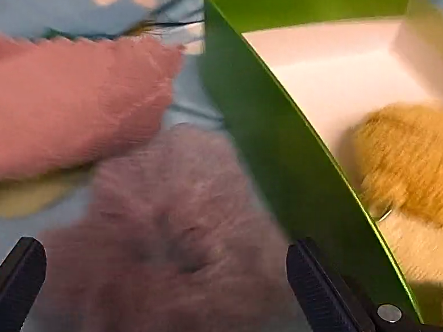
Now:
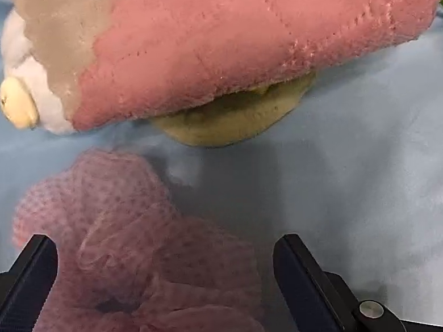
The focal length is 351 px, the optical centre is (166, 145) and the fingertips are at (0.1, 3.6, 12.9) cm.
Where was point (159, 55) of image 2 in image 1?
out of view
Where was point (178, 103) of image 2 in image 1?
out of view
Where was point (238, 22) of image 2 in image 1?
[13, 130]
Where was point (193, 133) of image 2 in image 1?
out of view
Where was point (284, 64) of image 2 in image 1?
[38, 163]
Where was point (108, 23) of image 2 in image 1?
out of view
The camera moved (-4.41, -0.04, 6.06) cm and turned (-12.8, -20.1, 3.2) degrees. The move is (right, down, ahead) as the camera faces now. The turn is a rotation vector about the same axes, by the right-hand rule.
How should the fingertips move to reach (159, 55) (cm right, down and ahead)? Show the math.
Same point in image 1: out of view, so can't triangulate
Depth: about 12.7 cm
Right of the camera = (x - centre x) * depth / focal length = (159 - 166) * 12.7 / 351 = -0.3 cm
Down from the camera = (y - centre y) * depth / focal length = (55 - 145) * 12.7 / 351 = -3.3 cm
From the fingertips = (right, down, depth) - fingertips = (-0.3, -3.3, 12.7) - (0.1, 3.6, 12.9) = (-0.4, -6.9, -0.2) cm
Between the fingers? no
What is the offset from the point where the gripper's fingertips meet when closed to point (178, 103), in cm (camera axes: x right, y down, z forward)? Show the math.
Same point in image 1: out of view, so can't triangulate
Depth: about 12.9 cm
Right of the camera = (x - centre x) * depth / focal length = (178 - 166) * 12.9 / 351 = 0.4 cm
Down from the camera = (y - centre y) * depth / focal length = (103 - 145) * 12.9 / 351 = -1.5 cm
From the fingertips = (right, down, depth) - fingertips = (0.4, -1.5, 12.9) - (0.1, 3.6, 12.9) = (0.3, -5.1, 0.0) cm
Between the fingers? no
